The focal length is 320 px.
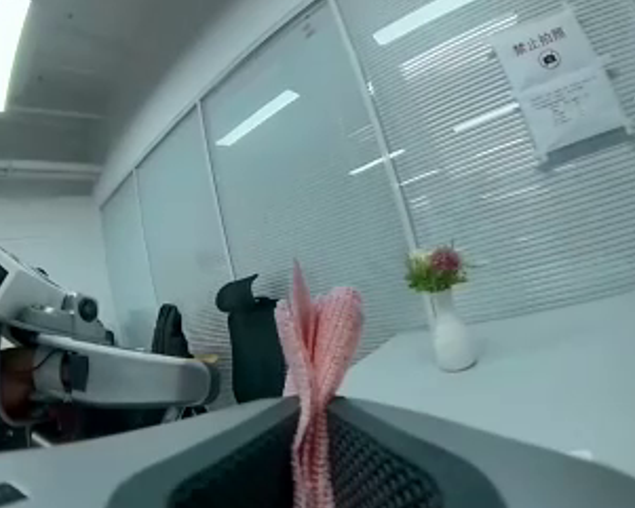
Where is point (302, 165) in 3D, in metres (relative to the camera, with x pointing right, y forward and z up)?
(-0.075, 1.562, 0.446)

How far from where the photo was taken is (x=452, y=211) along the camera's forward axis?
1152mm

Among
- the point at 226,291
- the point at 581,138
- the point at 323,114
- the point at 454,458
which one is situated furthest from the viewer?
the point at 226,291

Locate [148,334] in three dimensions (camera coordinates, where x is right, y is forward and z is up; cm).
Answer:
(-160.9, 280.3, -77.1)

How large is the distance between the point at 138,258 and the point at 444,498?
3.228m

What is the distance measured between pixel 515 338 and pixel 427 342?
1.038 ft

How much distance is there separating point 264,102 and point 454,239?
1.258 metres

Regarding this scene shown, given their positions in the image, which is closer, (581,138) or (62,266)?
(581,138)

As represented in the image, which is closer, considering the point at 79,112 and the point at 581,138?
the point at 581,138

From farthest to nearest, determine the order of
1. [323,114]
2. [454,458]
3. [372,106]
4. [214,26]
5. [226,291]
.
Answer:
[214,26]
[226,291]
[323,114]
[372,106]
[454,458]

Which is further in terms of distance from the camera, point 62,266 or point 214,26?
point 62,266

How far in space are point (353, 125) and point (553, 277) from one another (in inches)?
40.23

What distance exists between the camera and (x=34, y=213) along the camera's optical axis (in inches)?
115.69

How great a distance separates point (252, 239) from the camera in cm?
182.3

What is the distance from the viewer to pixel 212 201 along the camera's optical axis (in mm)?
2016

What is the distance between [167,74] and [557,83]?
8.681 ft

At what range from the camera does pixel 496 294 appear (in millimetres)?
1068

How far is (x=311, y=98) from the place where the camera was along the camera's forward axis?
149.1cm

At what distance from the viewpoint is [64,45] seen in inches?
89.98

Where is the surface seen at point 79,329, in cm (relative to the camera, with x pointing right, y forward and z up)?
(-16.5, 18.9, -5.3)

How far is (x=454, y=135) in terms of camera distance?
1116 mm

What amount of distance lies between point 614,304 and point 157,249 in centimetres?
287.6

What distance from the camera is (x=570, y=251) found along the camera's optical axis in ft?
3.001
